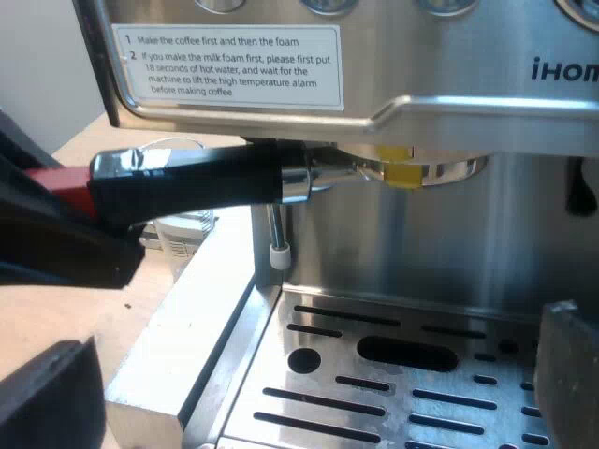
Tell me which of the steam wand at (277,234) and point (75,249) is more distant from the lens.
The farther one is the steam wand at (277,234).
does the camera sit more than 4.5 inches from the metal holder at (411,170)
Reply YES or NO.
YES
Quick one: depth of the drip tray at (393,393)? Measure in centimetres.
It's about 30.0 centimetres away.
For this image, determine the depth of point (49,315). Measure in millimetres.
Estimated at 446 millimetres.
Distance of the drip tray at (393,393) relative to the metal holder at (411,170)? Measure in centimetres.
About 13.6 centimetres apart.
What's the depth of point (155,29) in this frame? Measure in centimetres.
Maybe 17.0 centimetres.
